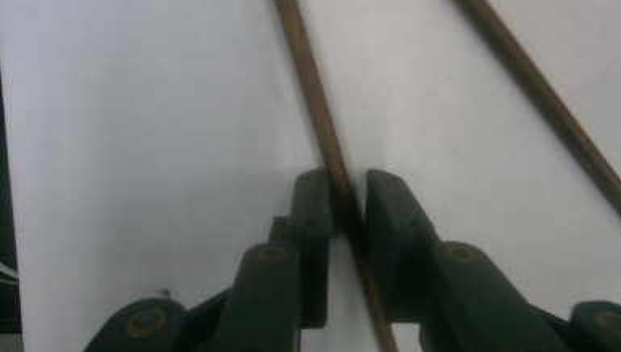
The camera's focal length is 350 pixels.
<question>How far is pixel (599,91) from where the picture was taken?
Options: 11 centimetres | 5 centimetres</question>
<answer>11 centimetres</answer>
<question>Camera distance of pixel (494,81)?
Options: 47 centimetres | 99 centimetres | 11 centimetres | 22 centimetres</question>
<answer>11 centimetres</answer>
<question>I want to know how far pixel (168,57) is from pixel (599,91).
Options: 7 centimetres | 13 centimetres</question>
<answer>13 centimetres</answer>
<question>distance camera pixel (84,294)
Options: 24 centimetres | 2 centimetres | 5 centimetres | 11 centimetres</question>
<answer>11 centimetres</answer>
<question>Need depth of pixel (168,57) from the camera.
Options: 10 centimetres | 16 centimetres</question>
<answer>10 centimetres</answer>
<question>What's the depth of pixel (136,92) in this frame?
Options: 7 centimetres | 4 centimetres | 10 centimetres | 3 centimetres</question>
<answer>10 centimetres</answer>
